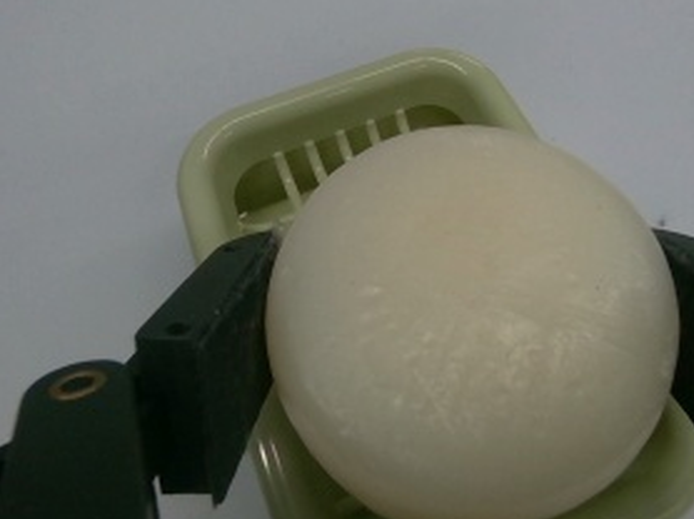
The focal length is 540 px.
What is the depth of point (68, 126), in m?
0.17
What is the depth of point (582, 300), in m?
0.07
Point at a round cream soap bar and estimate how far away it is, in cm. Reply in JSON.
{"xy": [473, 325], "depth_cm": 7.2}
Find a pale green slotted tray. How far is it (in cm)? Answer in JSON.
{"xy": [270, 148], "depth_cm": 14.2}
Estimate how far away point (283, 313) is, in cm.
7.9
